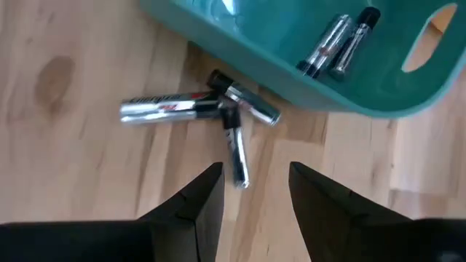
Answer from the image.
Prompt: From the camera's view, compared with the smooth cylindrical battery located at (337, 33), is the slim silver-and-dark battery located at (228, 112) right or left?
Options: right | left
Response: left

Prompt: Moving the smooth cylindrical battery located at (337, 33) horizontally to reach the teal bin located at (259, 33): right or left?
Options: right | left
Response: left

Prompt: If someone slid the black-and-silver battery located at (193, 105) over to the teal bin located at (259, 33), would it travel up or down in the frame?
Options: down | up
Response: up

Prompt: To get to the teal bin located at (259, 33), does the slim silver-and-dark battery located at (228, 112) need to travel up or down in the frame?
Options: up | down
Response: up

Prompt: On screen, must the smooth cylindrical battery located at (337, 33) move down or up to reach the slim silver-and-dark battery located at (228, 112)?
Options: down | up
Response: down

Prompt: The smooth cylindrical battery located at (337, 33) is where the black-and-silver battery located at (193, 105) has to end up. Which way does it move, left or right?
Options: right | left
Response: right

